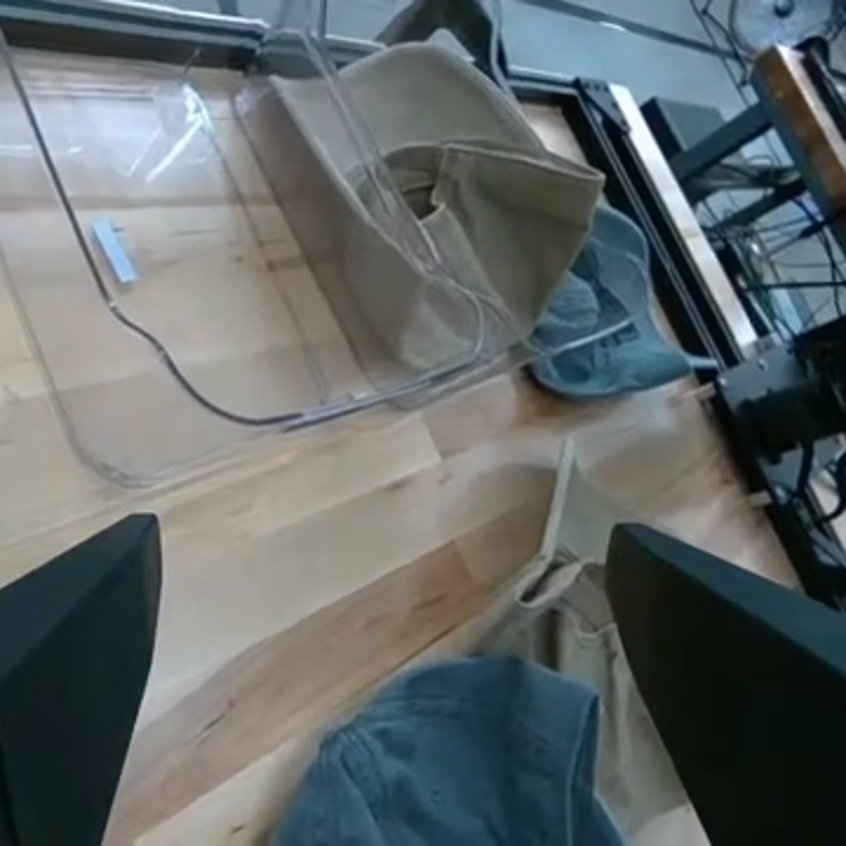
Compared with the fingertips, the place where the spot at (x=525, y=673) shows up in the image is lower.
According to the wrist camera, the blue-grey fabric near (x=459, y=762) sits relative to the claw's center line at 225mm down.
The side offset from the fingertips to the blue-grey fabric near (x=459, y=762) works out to 47mm right.
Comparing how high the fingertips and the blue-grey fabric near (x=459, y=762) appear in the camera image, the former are higher.
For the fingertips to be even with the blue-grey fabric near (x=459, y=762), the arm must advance 197mm.
